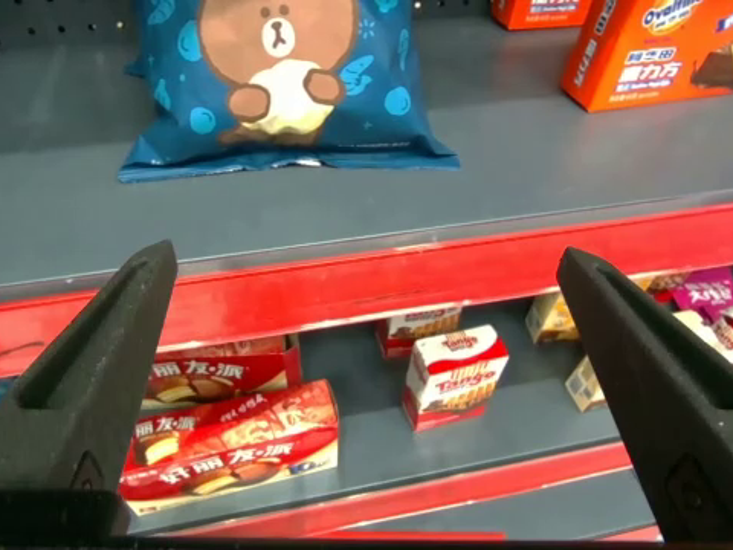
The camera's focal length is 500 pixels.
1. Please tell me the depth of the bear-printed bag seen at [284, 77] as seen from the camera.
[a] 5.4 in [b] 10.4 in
[b]
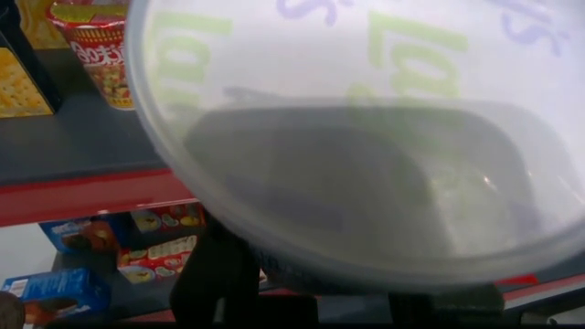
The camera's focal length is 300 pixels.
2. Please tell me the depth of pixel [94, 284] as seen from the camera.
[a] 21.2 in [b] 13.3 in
[a]
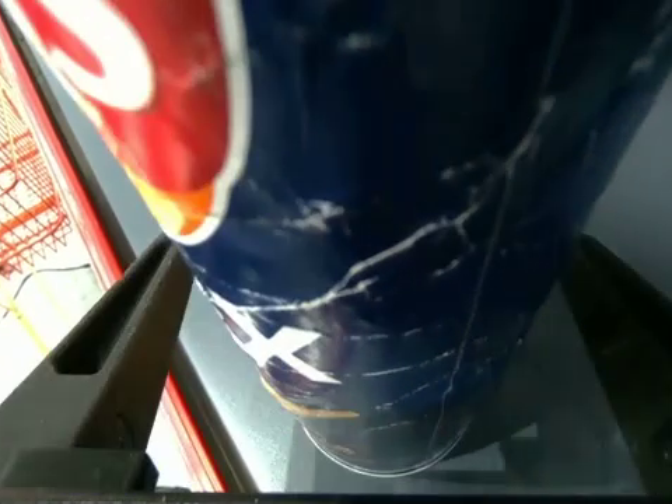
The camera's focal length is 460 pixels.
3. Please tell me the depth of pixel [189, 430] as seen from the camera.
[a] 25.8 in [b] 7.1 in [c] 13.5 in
[b]
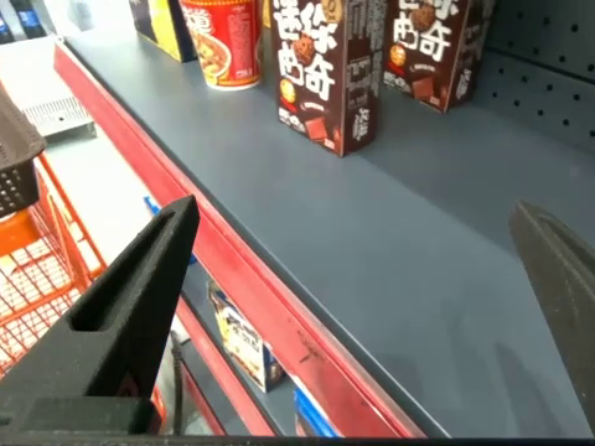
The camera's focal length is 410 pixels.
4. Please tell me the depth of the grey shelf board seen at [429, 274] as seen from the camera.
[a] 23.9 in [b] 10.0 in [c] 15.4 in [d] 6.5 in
[b]
